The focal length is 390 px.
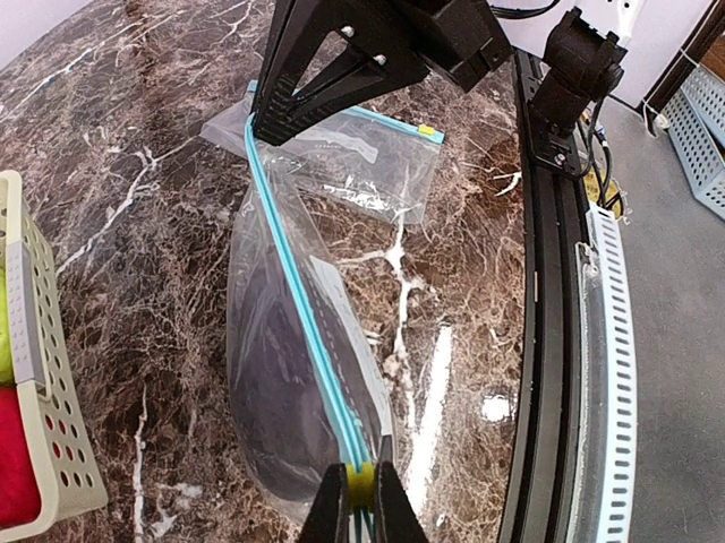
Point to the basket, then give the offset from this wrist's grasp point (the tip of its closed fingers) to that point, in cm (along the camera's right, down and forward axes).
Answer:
(56, 434), offset (-15.0, 2.6, 5.0)

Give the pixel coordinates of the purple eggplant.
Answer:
[273, 396]

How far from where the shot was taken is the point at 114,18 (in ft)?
1.36

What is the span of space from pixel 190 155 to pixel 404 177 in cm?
18.6

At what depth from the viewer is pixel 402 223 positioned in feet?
1.00

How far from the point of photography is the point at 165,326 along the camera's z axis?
0.23m

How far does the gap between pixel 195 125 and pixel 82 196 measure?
0.402 ft

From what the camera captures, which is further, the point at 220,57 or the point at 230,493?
the point at 220,57

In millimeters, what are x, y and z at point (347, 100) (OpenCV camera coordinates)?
(-2, -76, 158)

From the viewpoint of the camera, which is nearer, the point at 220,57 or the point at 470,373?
the point at 470,373

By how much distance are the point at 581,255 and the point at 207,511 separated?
364 mm

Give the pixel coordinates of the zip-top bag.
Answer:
[252,294]

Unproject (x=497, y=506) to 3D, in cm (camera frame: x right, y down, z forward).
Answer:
(9.5, 15.2, 21.0)

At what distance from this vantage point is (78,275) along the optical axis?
0.23m

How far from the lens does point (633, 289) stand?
1.045ft

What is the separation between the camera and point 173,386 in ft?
0.71

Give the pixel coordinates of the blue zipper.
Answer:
[297, 289]

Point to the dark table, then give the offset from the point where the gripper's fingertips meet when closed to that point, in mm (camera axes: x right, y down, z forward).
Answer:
(148,148), offset (-183, -165, 208)

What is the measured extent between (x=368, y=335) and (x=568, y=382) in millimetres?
161

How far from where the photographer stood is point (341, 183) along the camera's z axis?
0.31 meters

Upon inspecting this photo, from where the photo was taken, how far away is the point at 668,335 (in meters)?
0.30

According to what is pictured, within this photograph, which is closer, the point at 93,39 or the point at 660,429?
the point at 660,429
